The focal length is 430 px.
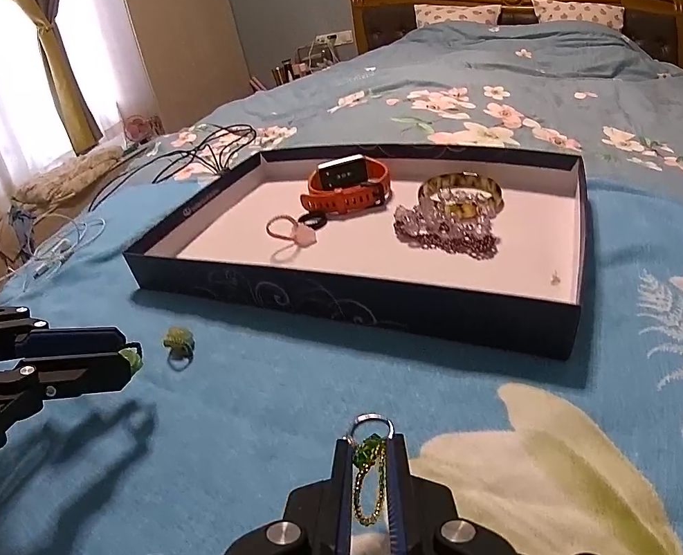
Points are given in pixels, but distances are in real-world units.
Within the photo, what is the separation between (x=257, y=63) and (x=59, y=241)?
9.028 ft

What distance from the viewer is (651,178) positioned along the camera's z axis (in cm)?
46.3

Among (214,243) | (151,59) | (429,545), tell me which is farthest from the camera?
(151,59)

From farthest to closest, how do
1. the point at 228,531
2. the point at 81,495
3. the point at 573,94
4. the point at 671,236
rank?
the point at 573,94 > the point at 671,236 > the point at 81,495 > the point at 228,531

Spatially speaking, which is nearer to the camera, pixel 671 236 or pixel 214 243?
pixel 671 236

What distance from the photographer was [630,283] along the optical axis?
19.9 centimetres

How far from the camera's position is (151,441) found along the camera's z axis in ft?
0.588

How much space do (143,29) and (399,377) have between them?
2.716 metres

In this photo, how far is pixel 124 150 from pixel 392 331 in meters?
2.553

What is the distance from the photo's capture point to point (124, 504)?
152 millimetres

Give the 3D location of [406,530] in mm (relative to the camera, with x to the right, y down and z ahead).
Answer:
(13, 50, 73)

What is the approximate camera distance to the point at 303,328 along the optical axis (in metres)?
0.224

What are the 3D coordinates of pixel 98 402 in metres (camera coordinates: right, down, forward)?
(-0.141, 0.066, 0.209)

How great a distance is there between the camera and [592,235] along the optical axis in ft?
0.790

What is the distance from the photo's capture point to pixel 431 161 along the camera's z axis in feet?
1.107

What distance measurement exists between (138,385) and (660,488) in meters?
0.255

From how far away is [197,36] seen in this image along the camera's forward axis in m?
2.378

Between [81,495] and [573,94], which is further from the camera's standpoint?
[573,94]

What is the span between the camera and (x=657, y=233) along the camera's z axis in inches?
8.95

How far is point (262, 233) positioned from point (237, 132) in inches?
34.72

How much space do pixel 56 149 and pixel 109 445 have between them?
8.780ft

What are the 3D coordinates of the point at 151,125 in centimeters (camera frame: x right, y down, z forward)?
(-118.2, -99.1, 237.5)

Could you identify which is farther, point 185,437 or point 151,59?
point 151,59
